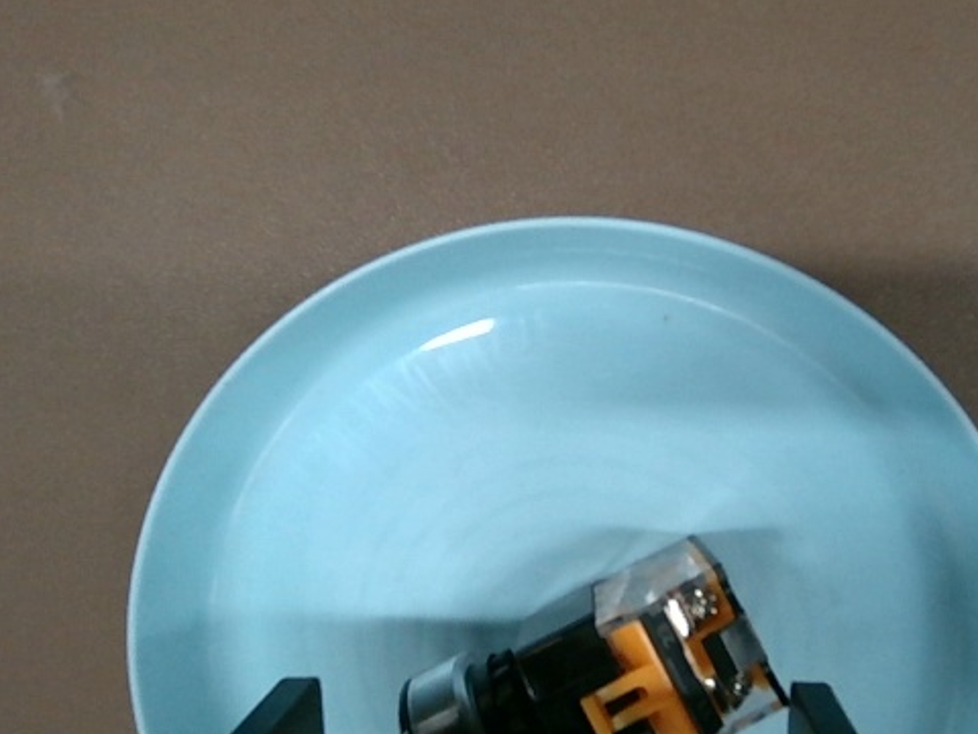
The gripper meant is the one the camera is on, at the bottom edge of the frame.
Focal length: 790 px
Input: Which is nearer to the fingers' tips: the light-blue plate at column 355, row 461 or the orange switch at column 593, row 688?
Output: orange switch
